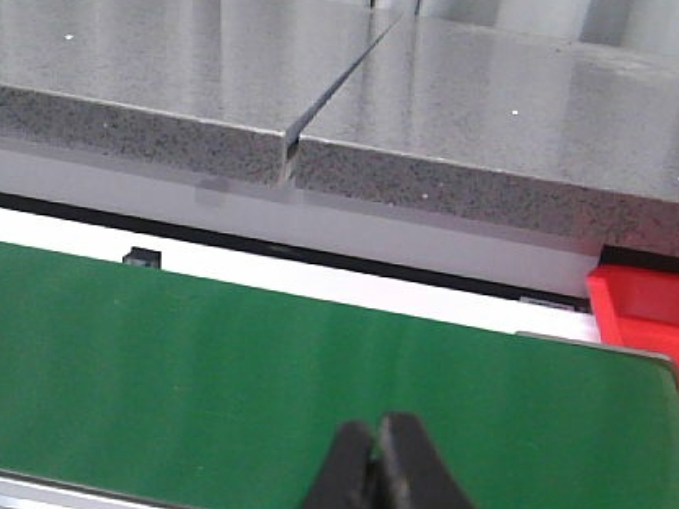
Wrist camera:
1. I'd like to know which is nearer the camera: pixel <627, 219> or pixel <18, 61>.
pixel <627, 219>
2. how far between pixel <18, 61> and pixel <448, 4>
0.683 m
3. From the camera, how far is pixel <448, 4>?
1.135 m
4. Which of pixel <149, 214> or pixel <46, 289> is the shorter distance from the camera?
pixel <46, 289>
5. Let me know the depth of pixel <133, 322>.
0.355 m
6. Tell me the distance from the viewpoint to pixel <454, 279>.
0.576 m
